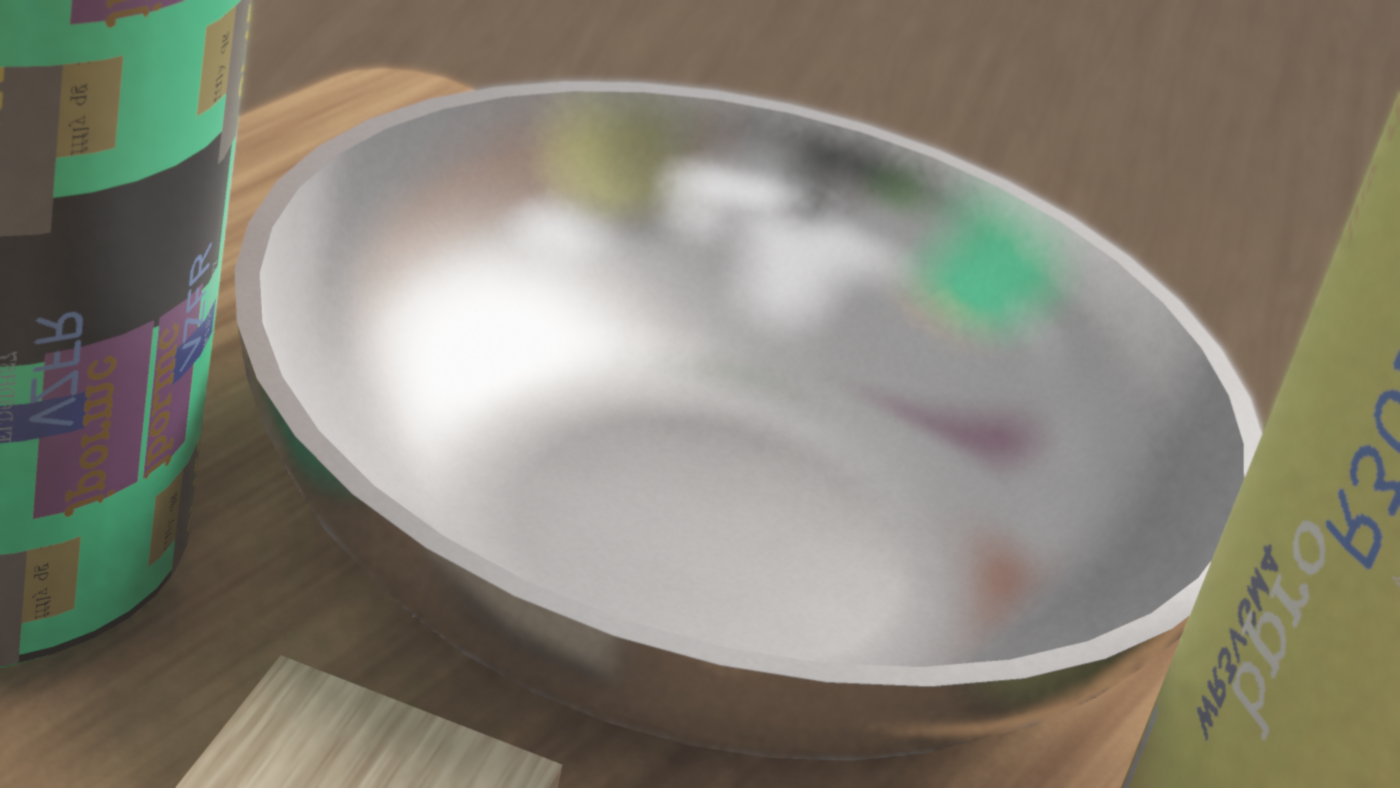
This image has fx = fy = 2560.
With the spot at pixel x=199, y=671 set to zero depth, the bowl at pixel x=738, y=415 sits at 6.0 cm.
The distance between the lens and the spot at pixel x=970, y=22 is 231.0 cm.
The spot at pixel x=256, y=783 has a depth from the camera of 26.2 cm.
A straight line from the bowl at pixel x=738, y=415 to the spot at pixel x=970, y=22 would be 199.3 cm long.
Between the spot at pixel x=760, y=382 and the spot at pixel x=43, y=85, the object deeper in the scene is the spot at pixel x=760, y=382.
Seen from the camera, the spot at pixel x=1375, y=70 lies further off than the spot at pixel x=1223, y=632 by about 215.0 cm.
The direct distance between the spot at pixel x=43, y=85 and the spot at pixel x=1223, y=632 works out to 12.8 cm.
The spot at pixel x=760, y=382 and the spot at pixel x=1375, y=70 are 215.8 cm apart.
